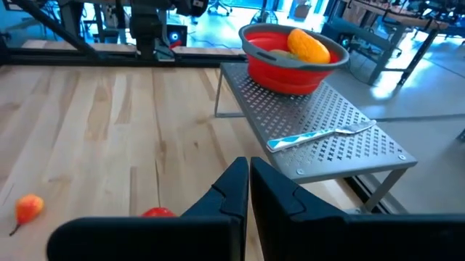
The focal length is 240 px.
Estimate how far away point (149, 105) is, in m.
0.575
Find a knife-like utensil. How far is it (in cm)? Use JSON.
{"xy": [277, 144], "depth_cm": 30.2}
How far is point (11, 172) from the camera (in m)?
0.374
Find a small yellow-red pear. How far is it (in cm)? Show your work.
Location: (30, 204)
Edges: (15, 206), (30, 221)
Size in pixels = √((30 - 15)² + (221 - 206)²) = 21 px
True size ≈ 2.7 cm
Distance from the camera = focal length × true size / size in pixels = 240 × 2.7 / 21 = 30.9 cm
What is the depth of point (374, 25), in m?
3.318
